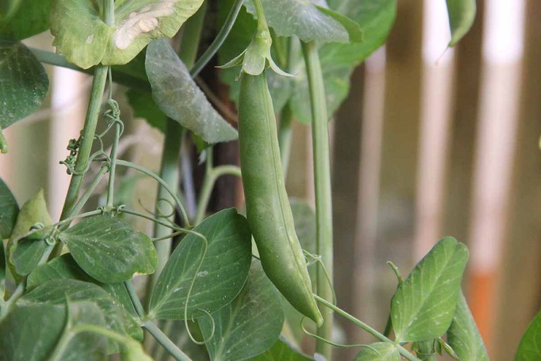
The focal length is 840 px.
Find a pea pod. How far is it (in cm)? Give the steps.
Pixel: (271, 198)
Edge pixels: (243, 72), (318, 324)
Size in pixels = sqrt((318 - 243)^2 + (324 - 72)^2) = 263 px
Real size ≈ 7.6 cm
Distance = focal length * real size / size in pixels = 840 * 7.6 / 263 = 24.3 cm
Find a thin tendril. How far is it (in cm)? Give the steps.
Pixel: (335, 343)
Edge pixels: (301, 327), (380, 354)
Size in pixels = sqrt((380 - 301)^2 + (354 - 327)^2) = 83 px
Real size ≈ 2.5 cm
Distance = focal length * real size / size in pixels = 840 * 2.5 / 83 = 25.3 cm
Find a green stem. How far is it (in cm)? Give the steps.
Pixel: (321, 188)
Edge pixels: (313, 42), (329, 359)
Size in pixels = sqrt((329 - 313)^2 + (359 - 42)^2) = 317 px
Real size ≈ 11.3 cm
Distance = focal length * real size / size in pixels = 840 * 11.3 / 317 = 29.9 cm
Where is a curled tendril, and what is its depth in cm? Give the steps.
Pixel: (192, 283)
Edge pixels: (191, 338), (200, 233)
Size in pixels = sqrt((200 - 191)^2 + (338 - 233)^2) = 105 px
Real size ≈ 3.1 cm
Distance = focal length * real size / size in pixels = 840 * 3.1 / 105 = 24.8 cm
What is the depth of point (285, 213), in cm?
24.3
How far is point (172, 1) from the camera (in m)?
0.251
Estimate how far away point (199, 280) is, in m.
0.250
